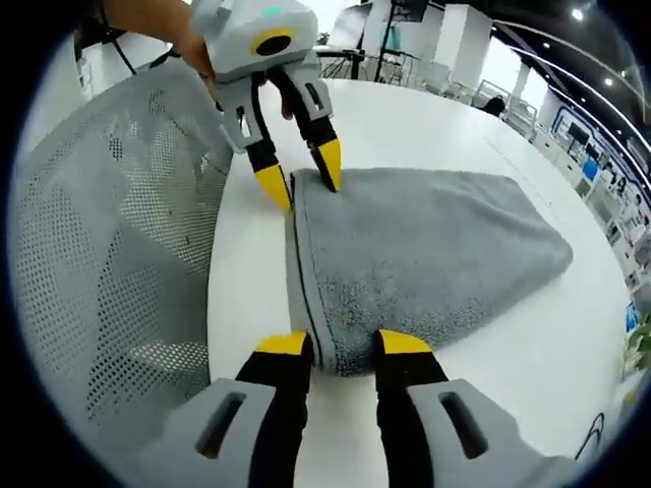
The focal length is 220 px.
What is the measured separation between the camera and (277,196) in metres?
0.17

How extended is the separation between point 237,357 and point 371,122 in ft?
1.29

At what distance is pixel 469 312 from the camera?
133mm

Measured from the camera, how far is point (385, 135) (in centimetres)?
31.7

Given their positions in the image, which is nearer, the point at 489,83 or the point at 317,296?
the point at 317,296

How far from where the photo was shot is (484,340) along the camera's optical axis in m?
0.13

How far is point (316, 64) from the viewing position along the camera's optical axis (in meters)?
0.14

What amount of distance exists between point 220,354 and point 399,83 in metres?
3.50

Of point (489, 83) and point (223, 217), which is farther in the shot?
point (489, 83)

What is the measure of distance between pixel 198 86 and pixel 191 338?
31.0cm

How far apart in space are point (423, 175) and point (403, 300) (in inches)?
6.35

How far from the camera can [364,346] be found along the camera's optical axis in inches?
4.63

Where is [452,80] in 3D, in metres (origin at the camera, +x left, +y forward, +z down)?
(-2.104, 2.713, -2.858)

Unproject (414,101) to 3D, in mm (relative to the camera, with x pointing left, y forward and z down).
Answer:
(-241, 537, -422)

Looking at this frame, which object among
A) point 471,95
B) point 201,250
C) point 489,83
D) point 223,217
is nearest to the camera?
point 201,250

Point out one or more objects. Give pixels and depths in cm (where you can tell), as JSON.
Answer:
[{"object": "towel", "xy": [427, 254], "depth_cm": 16.4}, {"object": "grey mesh chair", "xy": [112, 254]}]

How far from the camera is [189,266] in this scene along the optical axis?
140mm

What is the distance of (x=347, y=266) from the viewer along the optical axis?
0.15 m
